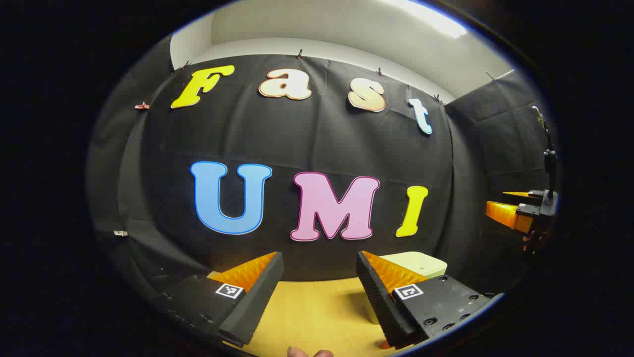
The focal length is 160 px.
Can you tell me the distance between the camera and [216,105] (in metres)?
0.457

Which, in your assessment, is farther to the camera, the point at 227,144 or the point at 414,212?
the point at 414,212

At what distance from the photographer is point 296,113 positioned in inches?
20.80

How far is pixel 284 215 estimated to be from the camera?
1.807 feet

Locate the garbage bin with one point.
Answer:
(421,266)

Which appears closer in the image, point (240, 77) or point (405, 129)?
point (240, 77)

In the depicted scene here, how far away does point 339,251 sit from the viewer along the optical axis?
59.1 centimetres

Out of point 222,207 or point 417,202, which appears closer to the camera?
point 222,207

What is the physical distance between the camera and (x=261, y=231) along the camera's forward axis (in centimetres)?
54.0

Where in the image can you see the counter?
[312,318]

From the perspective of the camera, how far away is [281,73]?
510 mm

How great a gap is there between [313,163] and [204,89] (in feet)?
2.081

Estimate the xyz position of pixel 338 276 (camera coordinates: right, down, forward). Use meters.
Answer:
(0.090, 0.484, 0.604)

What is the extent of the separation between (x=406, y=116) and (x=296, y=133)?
52.7 cm

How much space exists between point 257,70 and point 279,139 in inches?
16.05

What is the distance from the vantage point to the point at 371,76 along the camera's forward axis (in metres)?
0.606

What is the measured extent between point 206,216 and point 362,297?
735mm

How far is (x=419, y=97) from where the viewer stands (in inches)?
25.43

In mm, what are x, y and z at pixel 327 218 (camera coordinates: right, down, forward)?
(31, 149, 574)
